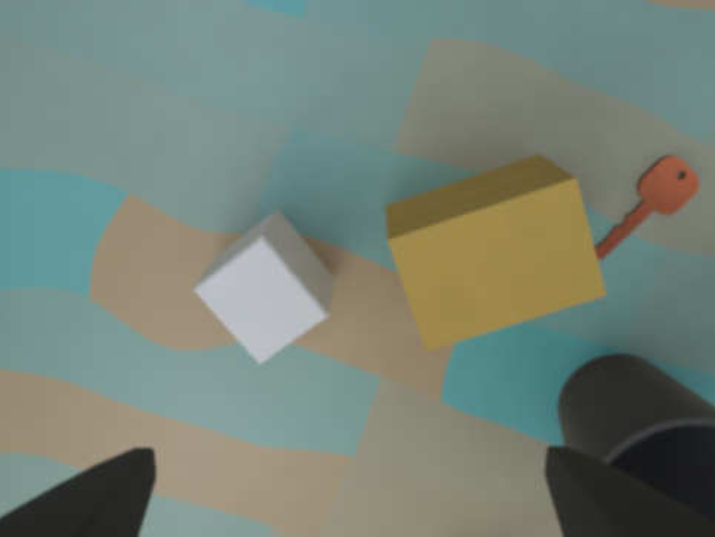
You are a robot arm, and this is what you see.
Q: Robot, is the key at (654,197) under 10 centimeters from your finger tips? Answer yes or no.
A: No.
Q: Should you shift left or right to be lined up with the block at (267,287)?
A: Hmm, left.
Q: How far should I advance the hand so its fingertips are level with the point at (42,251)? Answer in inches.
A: Looks like 6.8 inches.
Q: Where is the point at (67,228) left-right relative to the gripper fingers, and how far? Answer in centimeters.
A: It's 12.6 centimeters left.
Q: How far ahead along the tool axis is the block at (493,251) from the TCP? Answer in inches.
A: Around 4.4 inches to go.
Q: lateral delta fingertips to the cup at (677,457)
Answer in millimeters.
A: 147 millimeters right or so.
